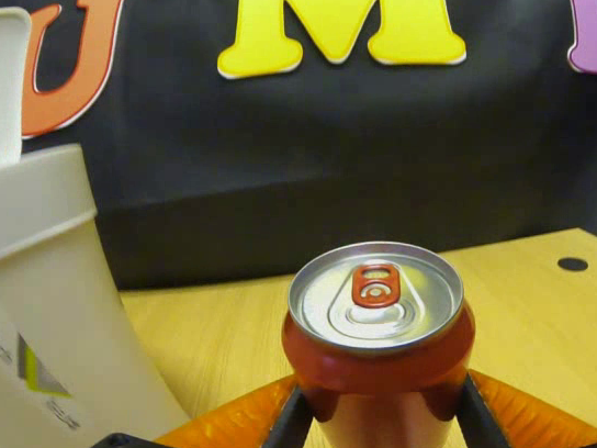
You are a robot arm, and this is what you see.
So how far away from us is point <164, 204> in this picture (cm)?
47.3 cm

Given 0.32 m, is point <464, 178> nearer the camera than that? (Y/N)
N

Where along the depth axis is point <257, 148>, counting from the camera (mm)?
452 mm

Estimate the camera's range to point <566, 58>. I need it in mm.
384 mm

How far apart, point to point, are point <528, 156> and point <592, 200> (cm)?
19.7 cm

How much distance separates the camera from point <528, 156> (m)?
0.451 m

